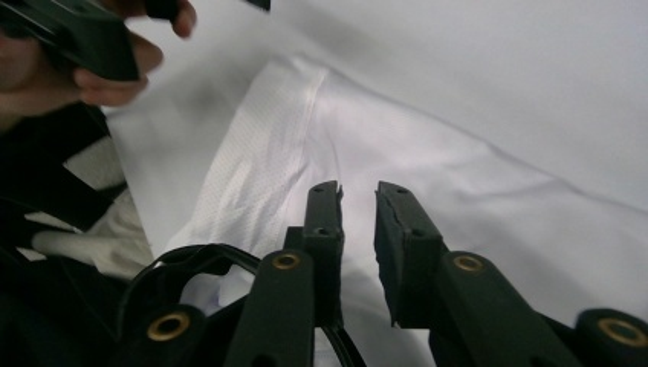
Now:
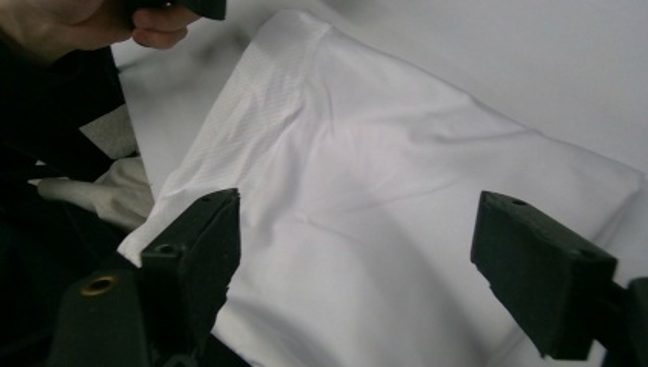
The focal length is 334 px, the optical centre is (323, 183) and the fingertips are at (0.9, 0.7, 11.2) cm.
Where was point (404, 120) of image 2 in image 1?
[418, 174]
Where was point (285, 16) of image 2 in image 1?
[278, 63]
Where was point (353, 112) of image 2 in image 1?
[362, 167]
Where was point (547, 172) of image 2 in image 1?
[586, 233]
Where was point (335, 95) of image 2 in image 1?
[340, 149]
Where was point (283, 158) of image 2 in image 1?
[293, 220]
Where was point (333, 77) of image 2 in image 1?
[337, 129]
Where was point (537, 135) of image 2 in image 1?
[566, 186]
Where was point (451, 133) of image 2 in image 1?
[474, 189]
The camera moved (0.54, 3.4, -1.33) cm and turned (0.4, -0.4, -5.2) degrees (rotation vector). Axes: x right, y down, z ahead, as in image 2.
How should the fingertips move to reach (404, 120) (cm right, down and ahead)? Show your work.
In image 1: (418, 174)
Lens distortion: small
With the camera's turn undone = (418, 174) rotated by (-0.4, 0.4, 5.2) degrees = (421, 185)
Parallax in y = 185 - 120 = 65 px
Pixels from centre = 185 - 183 = 2 px
Depth = (focal length × move down - pixels from centre × move ahead) / parallax = (334 × 3.4 - 2 × (-1.33)) / 65 = (1135.6 - (-2.66)) / 65 = 1138.26 / 65 = 17.5 cm
Right of the camera = (x - centre x) × depth / focal length = (404 - 323) × 17.5 / 334 = 4.2 cm
Down from the camera = (y - centre y) × depth / focal length = (120 - 183) × 17.5 / 334 = -3.3 cm
From the fingertips = (right, down, depth) - fingertips = (4.2, -3.3, 17.5) - (0.9, 0.7, 11.2) = (3.3, -4.0, 6.3) cm
Between the fingers? no
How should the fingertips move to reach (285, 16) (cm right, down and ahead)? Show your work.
In image 1: (278, 63)
Lens distortion: small
With the camera's turn undone = (278, 63) rotated by (-0.4, 0.4, 5.2) degrees = (291, 62)
Parallax in y = 62 - 16 = 46 px
Pixels from centre = 62 - 183 = -121 px
Depth = (focal length × move down - pixels from centre × move ahead) / parallax = (334 × 3.4 - (-121) × (-1.33)) / 46 = (1135.6 - 160.93) / 46 = 974.67 / 46 = 21.2 cm
Right of the camera ≈ -2.5 cm
Down from the camera ≈ -10.7 cm
From the fingertips = (right, down, depth) - fingertips = (-2.5, -10.7, 21.2) - (0.9, 0.7, 11.2) = (-3.4, -11.4, 10.0) cm
Between the fingers? no
